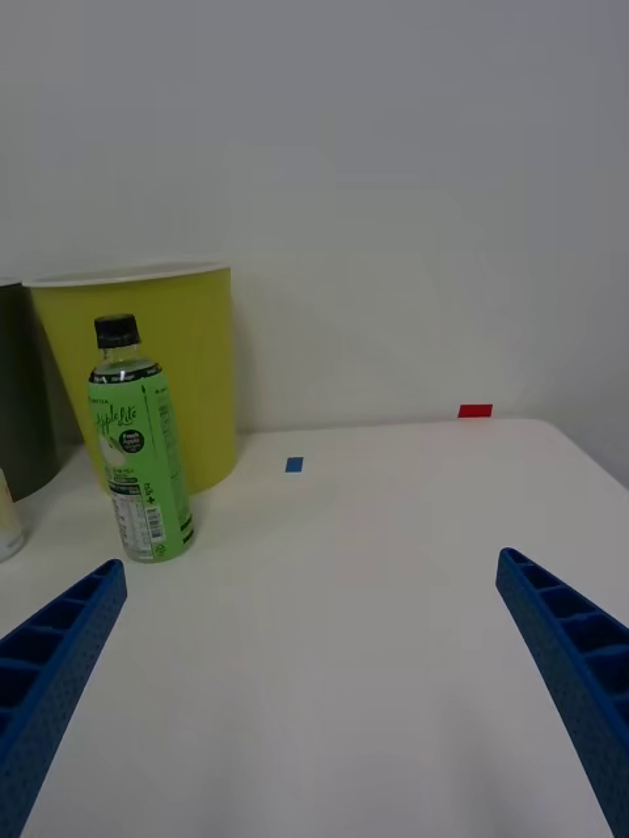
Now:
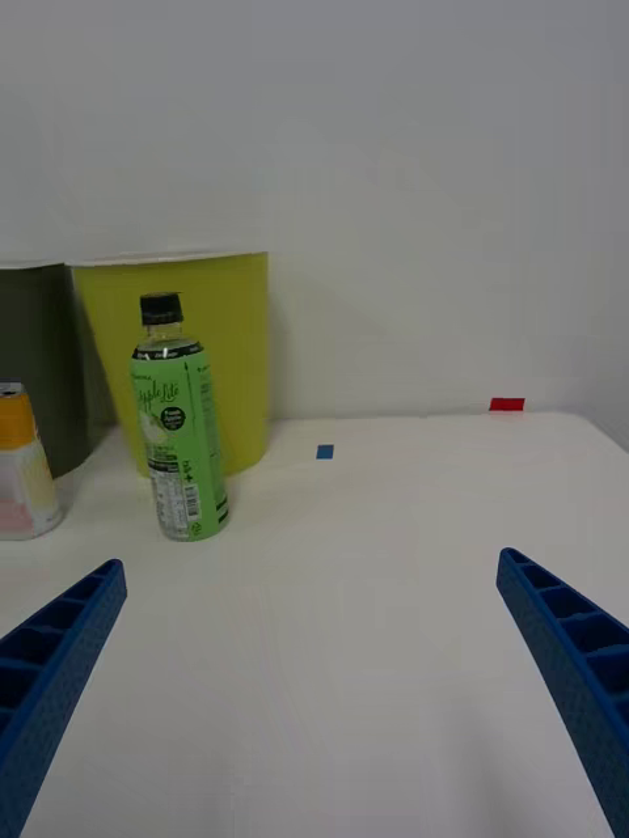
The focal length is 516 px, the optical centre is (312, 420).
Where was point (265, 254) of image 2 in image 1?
[227, 270]
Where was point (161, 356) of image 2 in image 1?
[118, 379]
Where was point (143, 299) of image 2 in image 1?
[98, 322]
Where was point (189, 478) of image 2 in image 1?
[151, 500]
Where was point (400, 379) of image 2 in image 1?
[368, 389]
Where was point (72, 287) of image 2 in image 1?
[32, 306]
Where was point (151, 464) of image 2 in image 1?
[112, 487]
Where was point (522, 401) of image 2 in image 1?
[490, 407]
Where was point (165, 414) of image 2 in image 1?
[124, 437]
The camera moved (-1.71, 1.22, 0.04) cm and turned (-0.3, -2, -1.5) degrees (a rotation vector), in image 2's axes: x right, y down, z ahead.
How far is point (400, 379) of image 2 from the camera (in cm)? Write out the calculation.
Match in image 1: (368, 389)
Lens distortion: small
Without the rotation = (368, 389) rotated by (0.3, 2, 1.5) degrees = (387, 388)
Shift in x = 387 − 400 = -13 px
Pixels from centre = 387 − 312 = 75 px
Depth = (focal length × move right − pixels from centre × move ahead) ÷ shift = (516 × (-1.71) − 75 × 0.04) ÷ (-13) = (-882.36 − 3) ÷ (-13) = -885.36 ÷ (-13) = 68.1 cm
